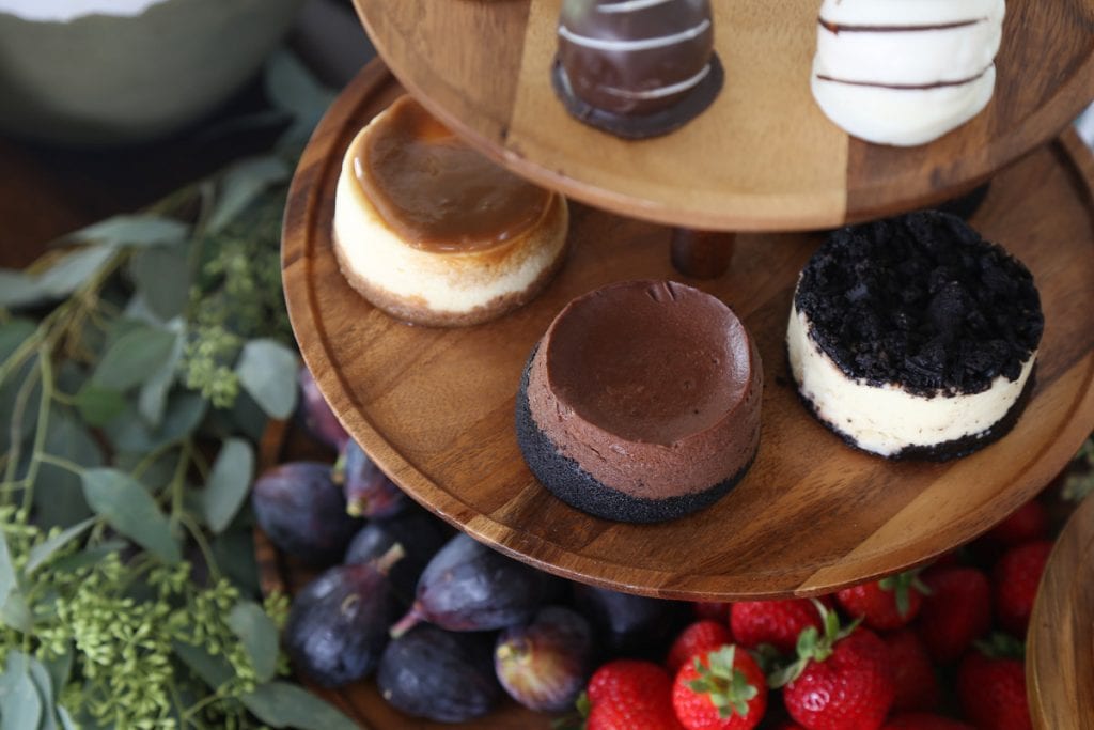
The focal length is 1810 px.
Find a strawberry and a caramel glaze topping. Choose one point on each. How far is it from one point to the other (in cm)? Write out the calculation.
Strawberry: at (954, 611), depth ≈ 62.4 cm
Caramel glaze topping: at (441, 186), depth ≈ 56.1 cm
Difference across the image ≈ 22.3 cm
Depth difference = 62.4 − 56.1 = 6.3 cm
Straight-line distance = √(difference across the image² + depth difference²) = √(22.3² + 6.3²) = 23.2 cm
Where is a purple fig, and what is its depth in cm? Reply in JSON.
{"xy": [474, 589], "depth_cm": 60.0}
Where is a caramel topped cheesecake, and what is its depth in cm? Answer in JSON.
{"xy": [441, 223], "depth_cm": 55.2}
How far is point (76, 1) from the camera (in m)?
0.68
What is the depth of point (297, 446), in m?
0.69
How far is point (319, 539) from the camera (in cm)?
64.6
